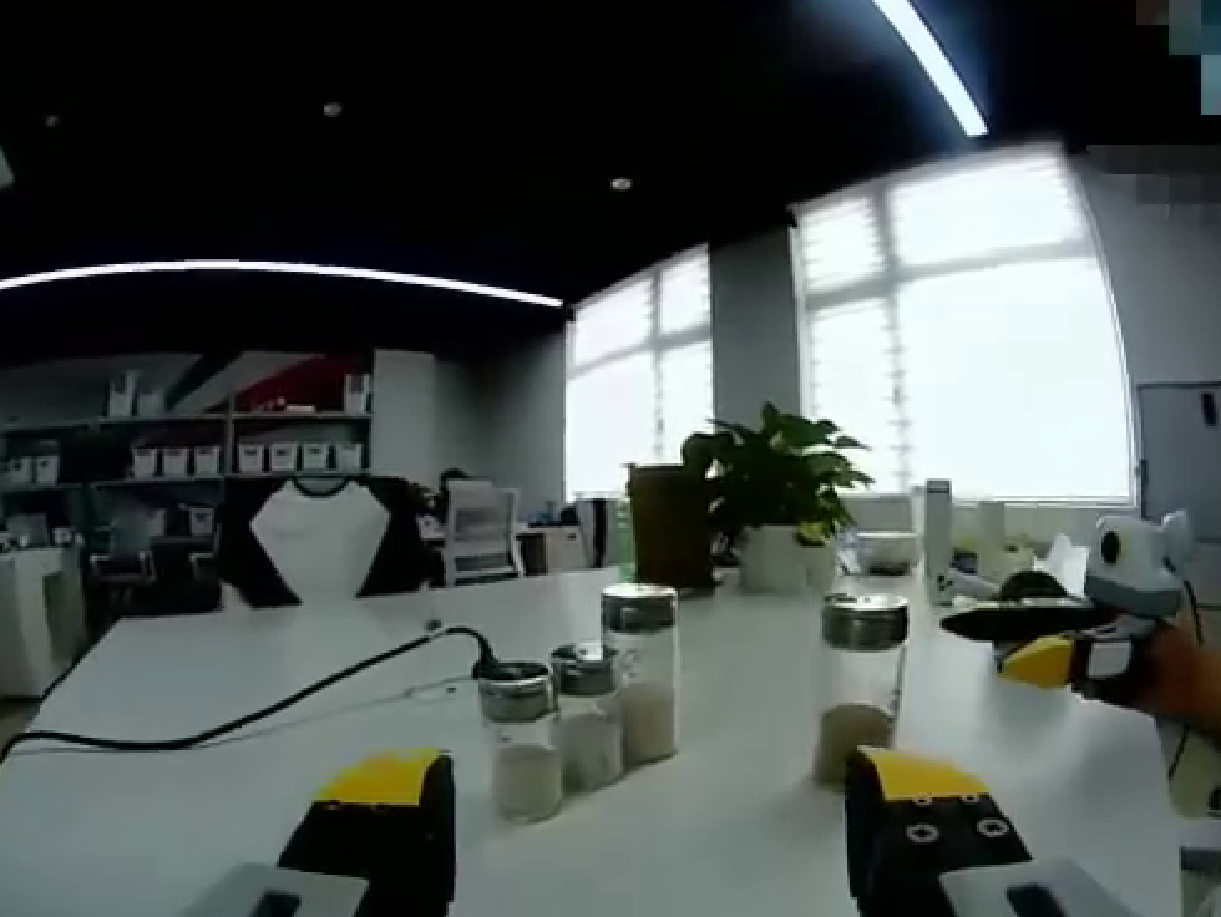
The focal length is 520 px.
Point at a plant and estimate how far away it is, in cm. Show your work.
Position in the image: (778, 472)
Edges: (709, 502), (846, 456)
Size in pixels = sqrt((846 - 709)^2 + (502 - 456)^2) = 145 px
Actual size: about 29.3 cm
Depth = focal length * actual size / size in pixels = 520 * 29.3 / 145 = 105.1 cm
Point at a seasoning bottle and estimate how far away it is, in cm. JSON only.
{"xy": [863, 626], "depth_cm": 28.0}
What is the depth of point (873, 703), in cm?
28.3
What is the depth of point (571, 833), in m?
0.26
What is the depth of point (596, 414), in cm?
429.0
